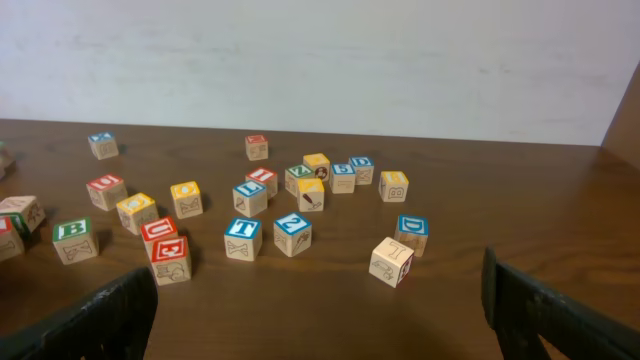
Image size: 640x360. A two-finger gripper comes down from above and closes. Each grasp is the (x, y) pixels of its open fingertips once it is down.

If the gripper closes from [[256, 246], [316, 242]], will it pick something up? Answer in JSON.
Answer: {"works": false, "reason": "blocked"}

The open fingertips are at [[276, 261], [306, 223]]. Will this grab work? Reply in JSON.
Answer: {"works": true}

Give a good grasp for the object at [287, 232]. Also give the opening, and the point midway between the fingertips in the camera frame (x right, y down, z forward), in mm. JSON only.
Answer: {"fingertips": [[270, 230], [316, 253]], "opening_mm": 62, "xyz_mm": [-27, 67, 349]}

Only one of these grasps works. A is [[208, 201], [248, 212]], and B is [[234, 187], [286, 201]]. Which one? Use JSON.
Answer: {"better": "B", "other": "finger_hits_object"}

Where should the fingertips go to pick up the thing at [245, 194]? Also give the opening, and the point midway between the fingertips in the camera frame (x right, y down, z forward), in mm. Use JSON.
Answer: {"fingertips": [[228, 194], [281, 210]], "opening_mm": 77, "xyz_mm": [-78, 30, 407]}

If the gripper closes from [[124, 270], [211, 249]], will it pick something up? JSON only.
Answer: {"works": true}

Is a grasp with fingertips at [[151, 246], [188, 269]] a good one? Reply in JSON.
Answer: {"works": false, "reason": "too_narrow"}

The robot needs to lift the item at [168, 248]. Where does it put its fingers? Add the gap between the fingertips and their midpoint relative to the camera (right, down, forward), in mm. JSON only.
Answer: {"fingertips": [[138, 268], [197, 247]], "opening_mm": 56, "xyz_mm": [-146, 78, 320]}

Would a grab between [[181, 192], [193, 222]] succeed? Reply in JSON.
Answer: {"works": true}

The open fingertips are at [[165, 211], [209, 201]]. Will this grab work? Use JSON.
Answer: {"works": true}

